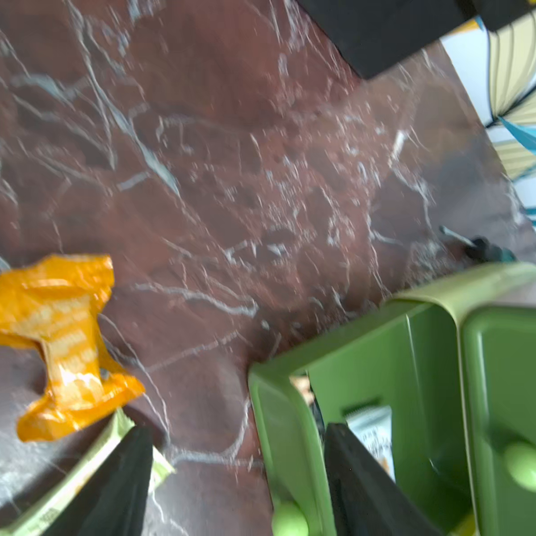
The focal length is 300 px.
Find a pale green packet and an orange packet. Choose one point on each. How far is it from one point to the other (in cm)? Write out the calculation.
Pale green packet: pixel (43, 512), depth ≈ 15.1 cm
Orange packet: pixel (40, 304), depth ≈ 14.8 cm
Offset across the image ≈ 9.9 cm
Depth offset = 15.1 - 14.8 = 0.3 cm
Total distance = √(offset across the image² + depth offset²) = √(9.9² + 0.3²) = 9.9 cm
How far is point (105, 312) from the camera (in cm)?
18.3
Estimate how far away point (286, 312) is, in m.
0.248
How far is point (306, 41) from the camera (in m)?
0.262
